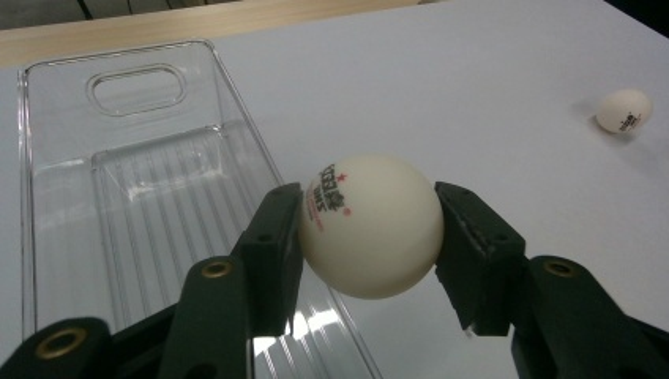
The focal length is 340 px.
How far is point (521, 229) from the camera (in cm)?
25.0
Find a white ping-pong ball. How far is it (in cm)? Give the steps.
Pixel: (625, 106)
Opposite edges: (618, 92), (630, 130)
Apparent size = sqrt((630 - 618)^2 + (130 - 92)^2) = 40 px
Actual size ≈ 3.5 cm
Depth = focal length * actual size / apparent size = 340 * 3.5 / 40 = 29.8 cm
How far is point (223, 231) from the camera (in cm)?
22.1
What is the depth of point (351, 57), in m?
0.347
